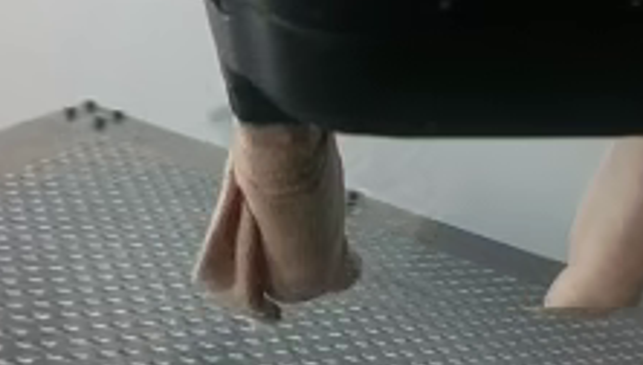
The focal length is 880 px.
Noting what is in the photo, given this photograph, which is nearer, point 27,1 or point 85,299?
point 85,299

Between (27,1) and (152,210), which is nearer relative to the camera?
(152,210)

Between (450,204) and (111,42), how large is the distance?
599 millimetres

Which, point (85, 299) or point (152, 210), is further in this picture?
point (152, 210)

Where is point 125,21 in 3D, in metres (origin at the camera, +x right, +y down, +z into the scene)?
(-0.281, -0.232, 1.327)

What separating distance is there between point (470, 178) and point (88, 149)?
0.477m

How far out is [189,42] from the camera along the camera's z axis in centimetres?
129.5

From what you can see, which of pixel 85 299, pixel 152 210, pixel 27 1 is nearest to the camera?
pixel 85 299

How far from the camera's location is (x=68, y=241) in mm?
624

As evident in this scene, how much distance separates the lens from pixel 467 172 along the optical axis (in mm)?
1065

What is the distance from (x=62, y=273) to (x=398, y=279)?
23.7 cm

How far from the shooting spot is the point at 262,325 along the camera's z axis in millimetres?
569

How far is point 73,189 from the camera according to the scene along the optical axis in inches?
27.38

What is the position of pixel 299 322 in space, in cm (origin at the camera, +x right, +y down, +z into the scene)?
(-1.4, 9.3, 58.1)

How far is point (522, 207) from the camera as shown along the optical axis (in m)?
1.055

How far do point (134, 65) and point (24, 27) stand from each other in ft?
0.632

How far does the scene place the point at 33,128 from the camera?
788mm

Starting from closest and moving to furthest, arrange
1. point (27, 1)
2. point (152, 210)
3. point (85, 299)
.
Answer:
point (85, 299) → point (152, 210) → point (27, 1)

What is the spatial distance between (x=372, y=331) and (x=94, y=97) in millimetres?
921

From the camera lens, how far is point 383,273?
0.667m

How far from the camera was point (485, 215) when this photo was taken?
1044mm

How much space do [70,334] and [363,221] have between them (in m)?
0.289

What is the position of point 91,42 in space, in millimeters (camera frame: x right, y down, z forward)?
(-339, -208, 1364)
